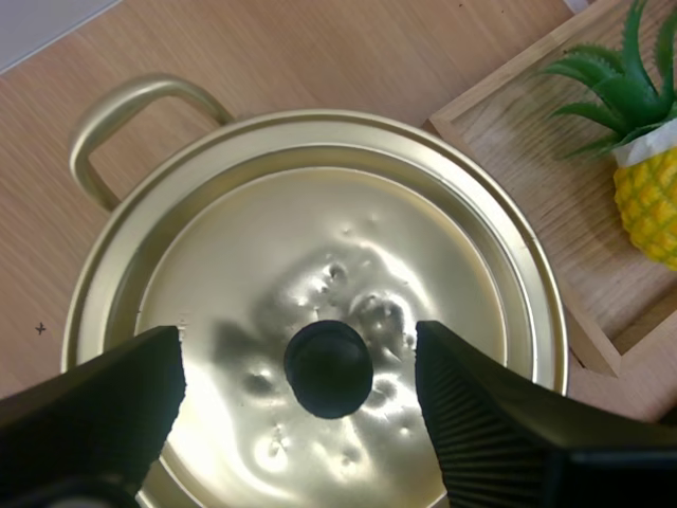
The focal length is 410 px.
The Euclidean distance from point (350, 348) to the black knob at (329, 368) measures 0.8 cm.
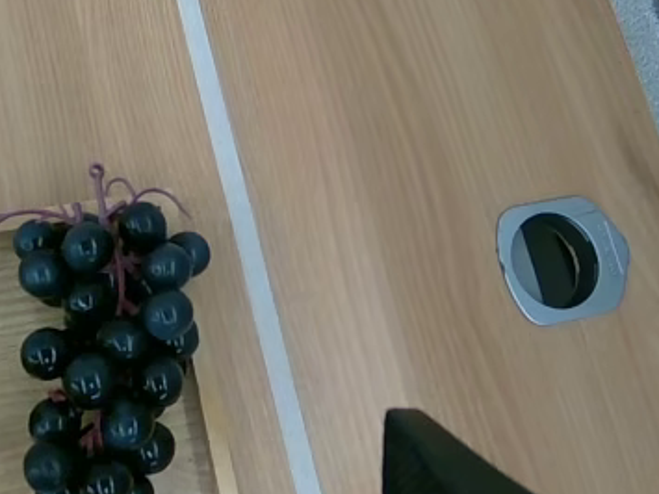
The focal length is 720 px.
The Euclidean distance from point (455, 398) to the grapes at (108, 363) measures 18.7 cm.
